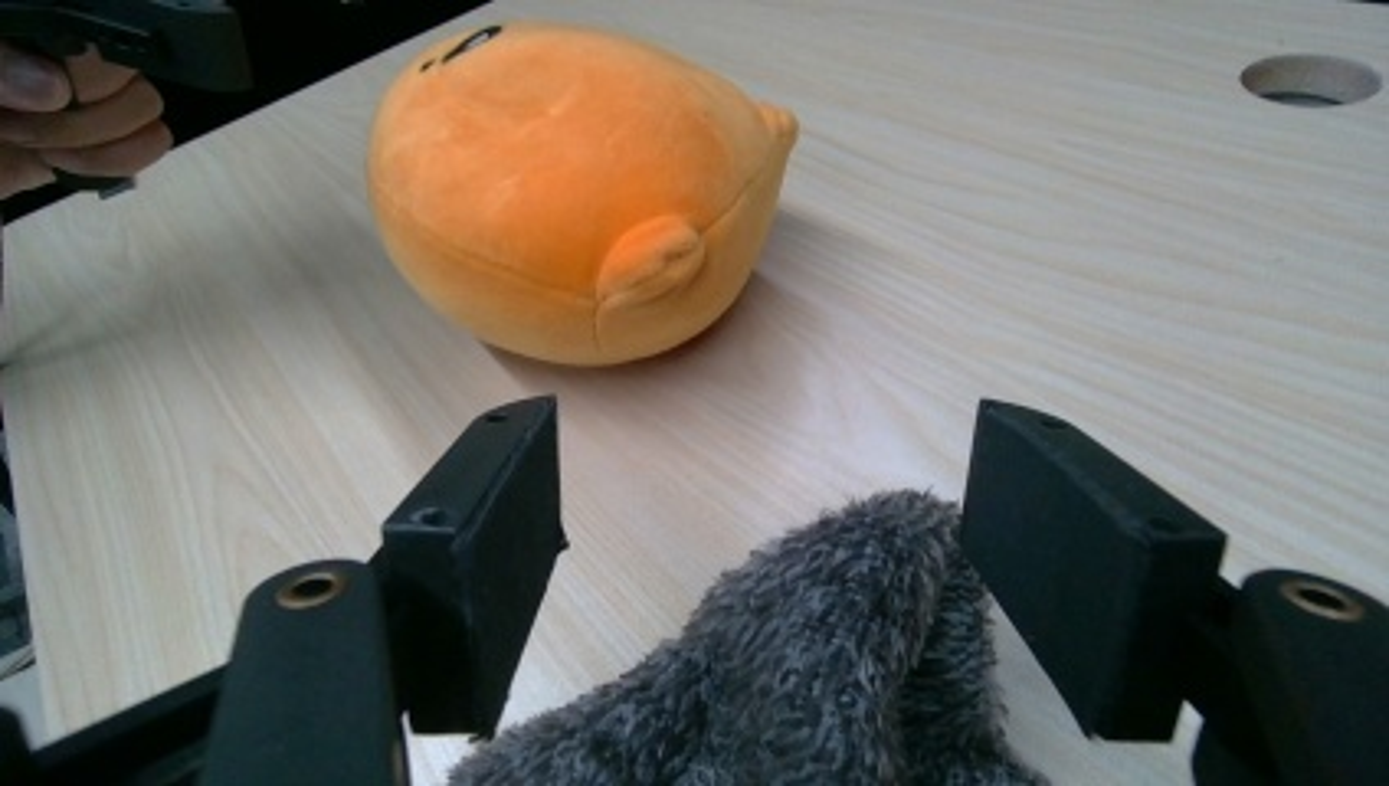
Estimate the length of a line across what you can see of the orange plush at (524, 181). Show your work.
True size ≈ 13.0 cm
Edges: (370, 137), (757, 248)
Size in the image = √((757 - 370)² + (248 - 137)²) = 403 px
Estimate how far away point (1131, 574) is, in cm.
6.8
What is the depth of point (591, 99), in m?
0.207
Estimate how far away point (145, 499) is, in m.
0.266
